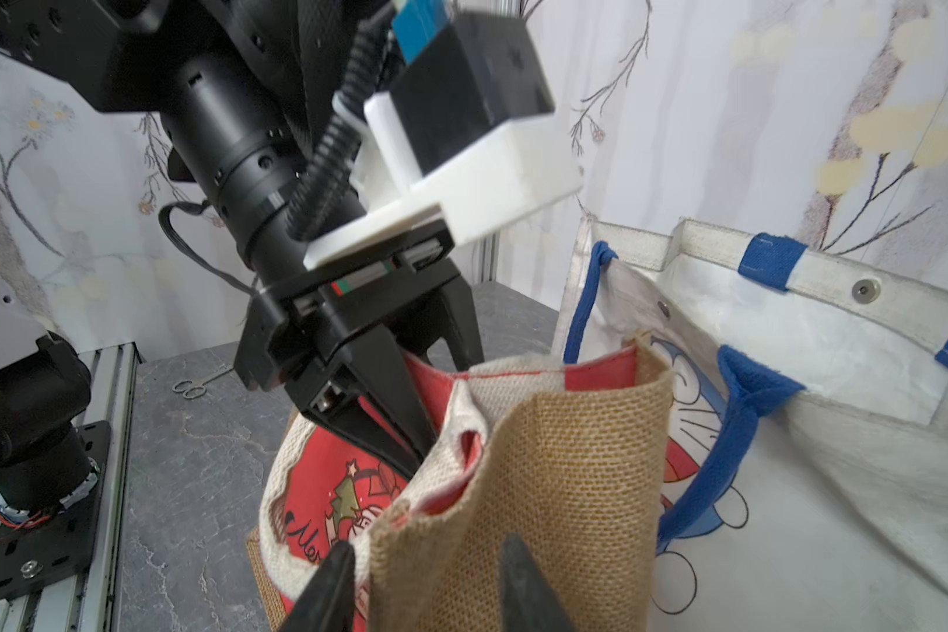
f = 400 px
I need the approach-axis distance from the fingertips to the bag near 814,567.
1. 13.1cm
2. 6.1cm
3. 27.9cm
2.
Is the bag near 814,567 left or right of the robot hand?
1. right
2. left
1.
